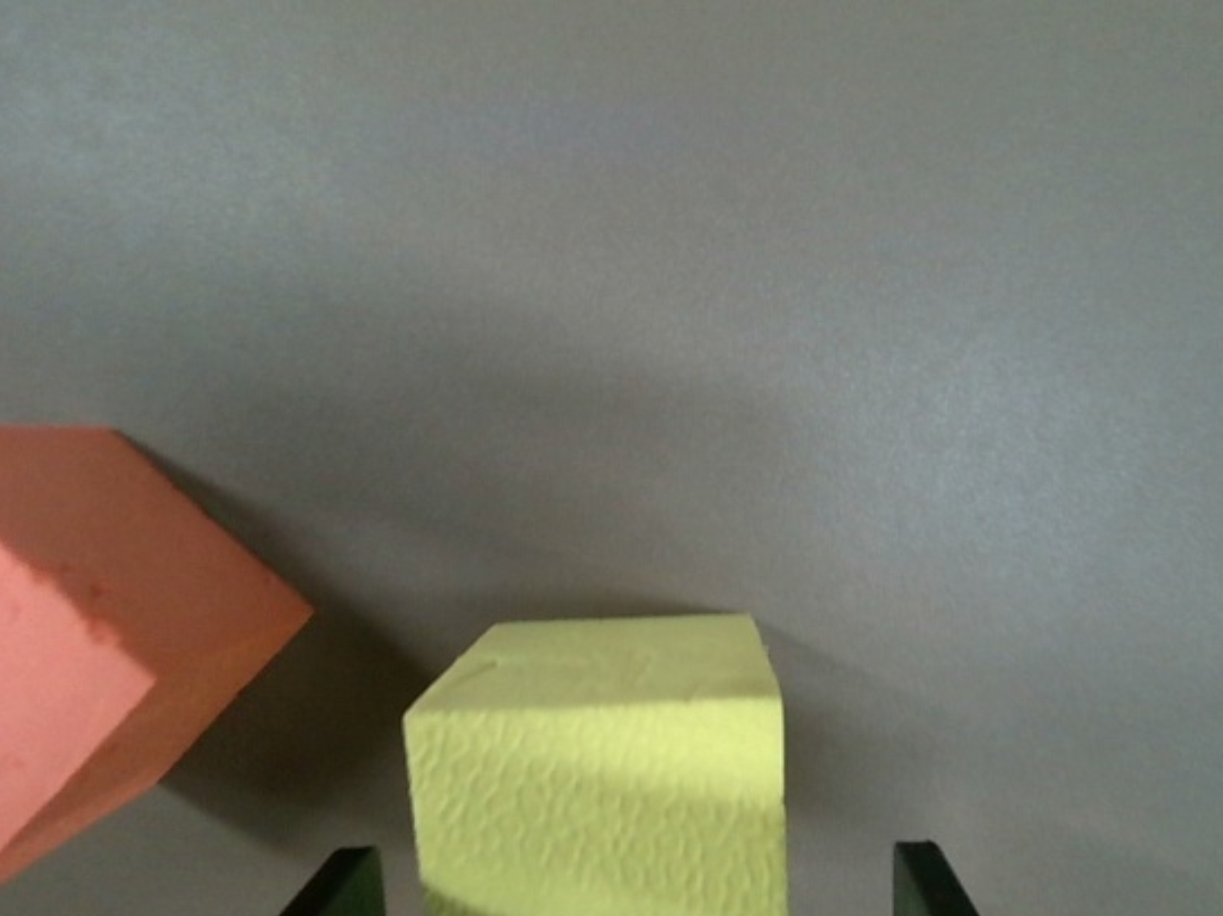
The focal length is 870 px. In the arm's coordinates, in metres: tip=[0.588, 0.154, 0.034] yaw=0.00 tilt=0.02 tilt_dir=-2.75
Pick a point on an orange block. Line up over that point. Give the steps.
Orange block: at (68, 673)
Spot straight below the gripper: (640, 856)
Offset right in the picture ≈ -0.091 m
Offset up in the picture ≈ 0.042 m
Picture right, in the arm's axes = (cos(yaw), sin(yaw)) = (cos(0.00), sin(0.00)) = (1.000, 0.000)
Picture up, in the arm's axes = (-sin(yaw), cos(yaw)) = (0.000, 1.000)
Move = offset right × picture right + offset up × picture up = -0.091 × (1.000, 0.000) + 0.042 × (0.000, 1.000) = (-0.091, 0.042) m
Target = tip + move = (0.588, 0.154) + (-0.091, 0.042) = (0.497, 0.196) m
Length of the move = √((-0.091)² + 0.042²) = 0.100 m
Lined up already (within 0.02 m)? 0.100 ≥ 0.02, so no
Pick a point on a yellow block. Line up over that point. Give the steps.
Yellow block: at (601, 854)
Spot straight below the gripper: (640, 856)
Offset right in the picture ≈ -0.003 m
Offset up in the picture ≈ 0.016 m
Picture right, in the arm's axes = (cos(yaw), sin(yaw)) = (cos(0.00), sin(0.00)) = (1.000, 0.000)
Picture up, in the arm's axes = (-sin(yaw), cos(yaw)) = (0.000, 1.000)
Move = offset right × picture right + offset up × picture up = -0.003 × (1.000, 0.000) + 0.016 × (0.000, 1.000) = (-0.003, 0.016) m
Target = tip + move = (0.588, 0.154) + (-0.003, 0.016) = (0.585, 0.170) m
Length of the move = √((-0.003)² + 0.016²) = 0.016 m
Lined up already (within 0.02 m)? 0.016 < 0.02, so yes
